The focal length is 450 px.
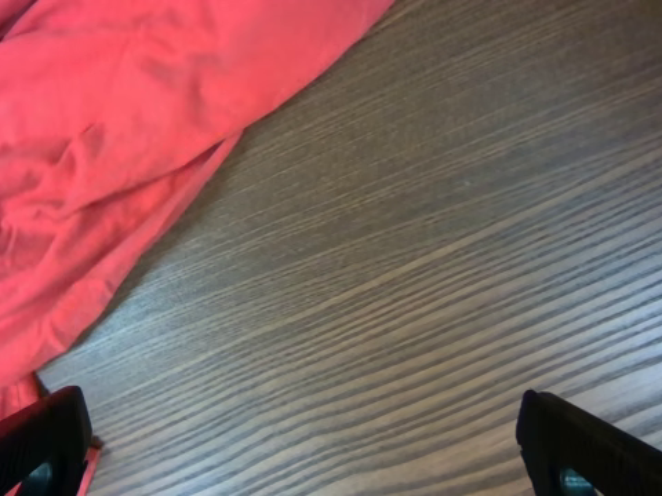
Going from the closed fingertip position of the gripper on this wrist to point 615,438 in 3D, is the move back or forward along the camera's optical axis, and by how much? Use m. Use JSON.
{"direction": "back", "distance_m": 0.023}

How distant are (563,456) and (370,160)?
18.6cm

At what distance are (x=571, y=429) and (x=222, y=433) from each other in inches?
9.05

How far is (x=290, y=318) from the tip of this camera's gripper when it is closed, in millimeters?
163

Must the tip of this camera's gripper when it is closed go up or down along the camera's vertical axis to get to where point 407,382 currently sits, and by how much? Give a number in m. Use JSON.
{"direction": "down", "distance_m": 0.042}

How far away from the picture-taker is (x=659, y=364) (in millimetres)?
248

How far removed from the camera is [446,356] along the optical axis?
0.833 feet

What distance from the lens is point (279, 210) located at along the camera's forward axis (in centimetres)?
25.1

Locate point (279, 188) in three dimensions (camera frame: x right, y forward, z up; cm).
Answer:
(-2.9, 25.0, 3.4)

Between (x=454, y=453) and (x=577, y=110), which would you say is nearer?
(x=577, y=110)

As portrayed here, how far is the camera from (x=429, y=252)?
9.80 inches

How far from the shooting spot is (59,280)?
0.861 ft

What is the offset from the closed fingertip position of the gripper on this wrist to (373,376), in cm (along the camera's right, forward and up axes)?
(2.8, 16.3, -3.9)

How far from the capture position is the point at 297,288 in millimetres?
255

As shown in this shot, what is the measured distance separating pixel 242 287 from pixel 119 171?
98 mm

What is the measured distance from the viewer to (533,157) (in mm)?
241

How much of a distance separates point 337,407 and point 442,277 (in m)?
0.096

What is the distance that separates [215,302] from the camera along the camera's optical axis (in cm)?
25.8

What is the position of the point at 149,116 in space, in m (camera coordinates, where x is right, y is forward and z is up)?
(-0.103, 0.250, 0.075)

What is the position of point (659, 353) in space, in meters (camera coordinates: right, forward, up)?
(0.178, 0.247, -0.057)

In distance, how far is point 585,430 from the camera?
0.250ft

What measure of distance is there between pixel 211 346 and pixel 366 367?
0.298 ft

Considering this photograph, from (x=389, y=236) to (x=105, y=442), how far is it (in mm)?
216
